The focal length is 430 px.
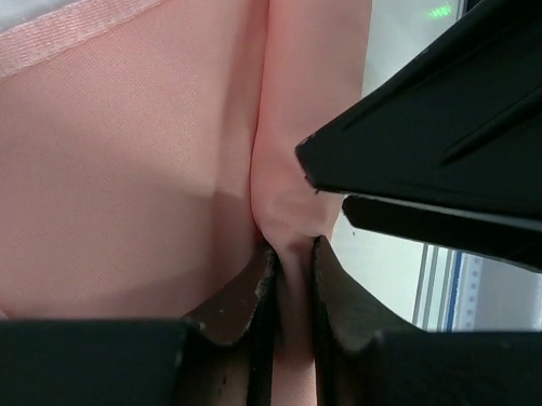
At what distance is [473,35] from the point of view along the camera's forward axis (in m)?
0.090

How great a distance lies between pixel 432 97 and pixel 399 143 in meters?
0.013

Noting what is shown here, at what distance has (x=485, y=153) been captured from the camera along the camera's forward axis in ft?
0.288

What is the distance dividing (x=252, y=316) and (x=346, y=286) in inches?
1.08

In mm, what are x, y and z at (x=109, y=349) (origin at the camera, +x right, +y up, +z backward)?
(-12, -11, -33)

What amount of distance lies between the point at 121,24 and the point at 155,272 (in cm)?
6.5

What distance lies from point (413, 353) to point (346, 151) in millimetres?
73

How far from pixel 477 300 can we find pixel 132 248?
34.0 cm

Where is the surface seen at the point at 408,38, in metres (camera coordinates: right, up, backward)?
(0.075, 0.090, -0.225)

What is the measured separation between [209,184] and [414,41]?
0.544ft

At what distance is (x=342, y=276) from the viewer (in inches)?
4.18

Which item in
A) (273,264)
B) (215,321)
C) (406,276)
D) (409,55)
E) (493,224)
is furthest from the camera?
(406,276)

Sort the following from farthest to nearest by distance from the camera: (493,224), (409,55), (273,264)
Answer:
(409,55), (493,224), (273,264)

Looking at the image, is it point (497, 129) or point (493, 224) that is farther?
point (493, 224)

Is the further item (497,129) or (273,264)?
(273,264)

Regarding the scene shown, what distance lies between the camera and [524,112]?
8.4cm

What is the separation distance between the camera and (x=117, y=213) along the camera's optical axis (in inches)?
4.29

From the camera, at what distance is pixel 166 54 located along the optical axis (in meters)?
0.114

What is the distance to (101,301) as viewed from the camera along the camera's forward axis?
0.108 meters

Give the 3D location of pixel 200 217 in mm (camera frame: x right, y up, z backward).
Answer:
(-21, -4, -129)

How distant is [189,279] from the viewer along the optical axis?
128mm

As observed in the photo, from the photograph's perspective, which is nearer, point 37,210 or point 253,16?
point 37,210

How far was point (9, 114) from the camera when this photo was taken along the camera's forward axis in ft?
0.291
